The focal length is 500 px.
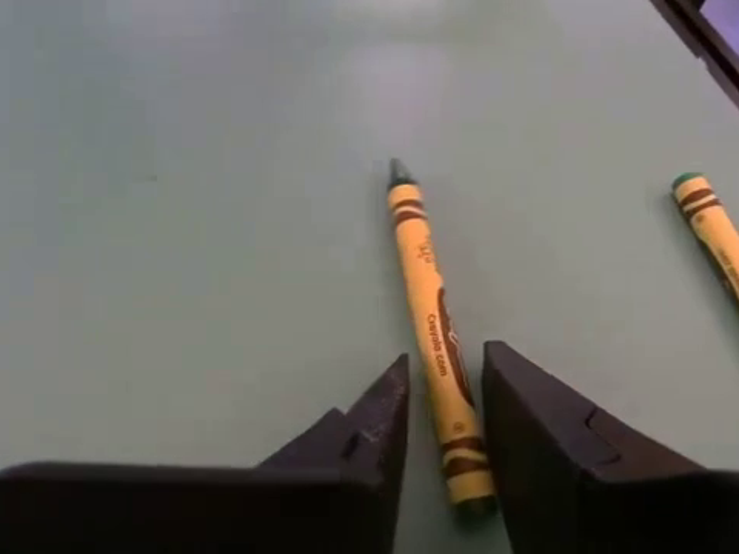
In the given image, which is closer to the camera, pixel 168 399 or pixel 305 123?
pixel 168 399

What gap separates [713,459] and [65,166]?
0.156 m

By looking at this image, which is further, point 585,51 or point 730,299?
point 585,51

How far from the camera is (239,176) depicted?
0.406 ft

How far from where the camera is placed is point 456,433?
0.293 feet

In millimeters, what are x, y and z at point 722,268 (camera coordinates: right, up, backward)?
(83, 2, -114)

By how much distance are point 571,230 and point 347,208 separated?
5.5 centimetres

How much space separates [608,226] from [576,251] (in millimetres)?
12

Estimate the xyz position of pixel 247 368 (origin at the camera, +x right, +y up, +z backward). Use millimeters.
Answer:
(-24, -18, -98)

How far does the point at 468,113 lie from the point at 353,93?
3.3 cm

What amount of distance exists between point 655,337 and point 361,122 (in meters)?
0.090

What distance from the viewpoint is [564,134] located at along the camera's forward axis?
5.39 inches

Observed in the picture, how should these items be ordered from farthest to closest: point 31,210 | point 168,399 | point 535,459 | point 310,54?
point 310,54
point 31,210
point 168,399
point 535,459

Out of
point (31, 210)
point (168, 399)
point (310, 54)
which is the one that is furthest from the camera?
point (310, 54)

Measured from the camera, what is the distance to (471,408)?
0.093 meters

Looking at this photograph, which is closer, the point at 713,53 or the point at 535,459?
the point at 535,459

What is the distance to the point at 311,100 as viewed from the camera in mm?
139

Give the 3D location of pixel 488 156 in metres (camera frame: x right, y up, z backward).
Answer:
(0.032, 0.032, -0.131)

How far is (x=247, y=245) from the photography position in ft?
0.372

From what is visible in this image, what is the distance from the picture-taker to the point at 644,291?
112 mm

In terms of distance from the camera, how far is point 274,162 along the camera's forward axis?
0.414ft

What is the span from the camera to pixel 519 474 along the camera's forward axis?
73mm
